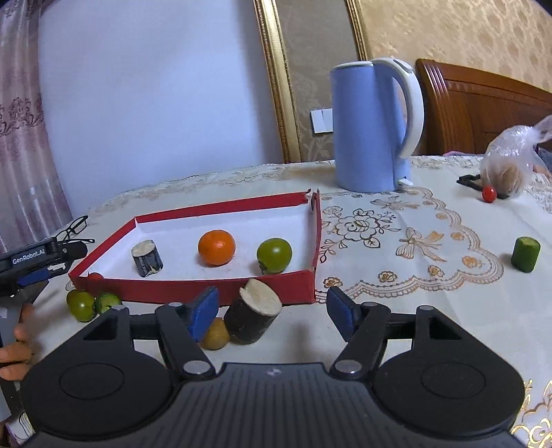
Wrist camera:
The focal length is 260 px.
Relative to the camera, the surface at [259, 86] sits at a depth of 93 cm.
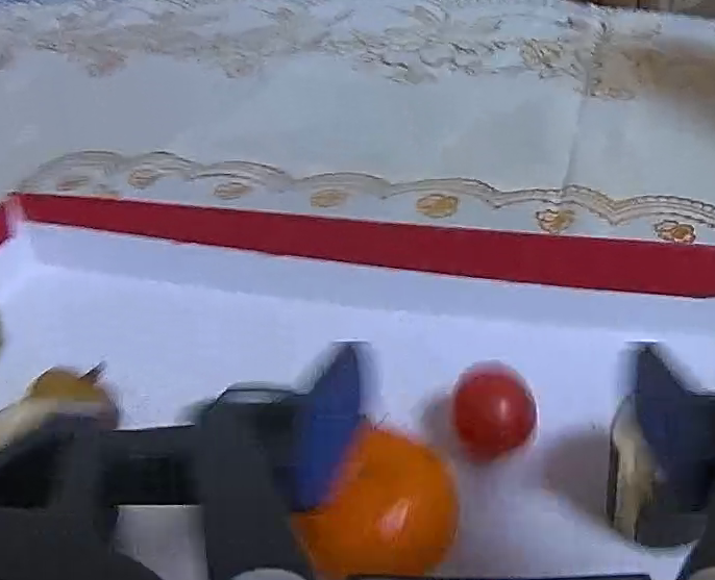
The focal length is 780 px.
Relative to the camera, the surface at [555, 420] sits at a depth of 23 cm.
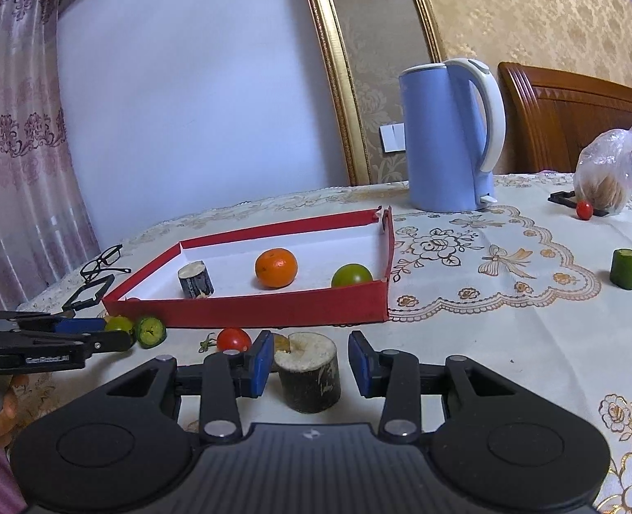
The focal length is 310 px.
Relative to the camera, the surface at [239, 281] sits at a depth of 35 cm.
